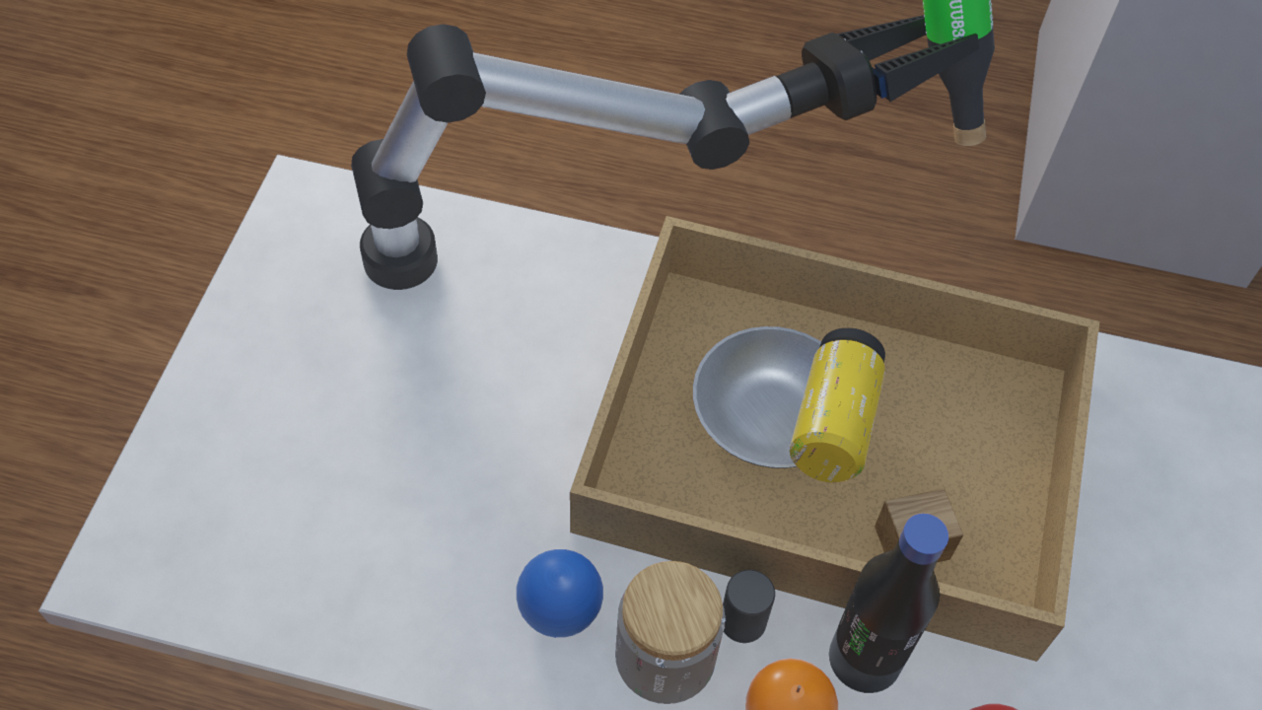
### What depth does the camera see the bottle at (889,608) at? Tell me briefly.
The bottle at (889,608) is at a depth of 96.9 centimetres.

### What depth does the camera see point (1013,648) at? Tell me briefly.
Point (1013,648) is at a depth of 110.4 centimetres.

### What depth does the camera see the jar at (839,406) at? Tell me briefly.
The jar at (839,406) is at a depth of 110.8 centimetres.

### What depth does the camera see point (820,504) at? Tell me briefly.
Point (820,504) is at a depth of 118.1 centimetres.

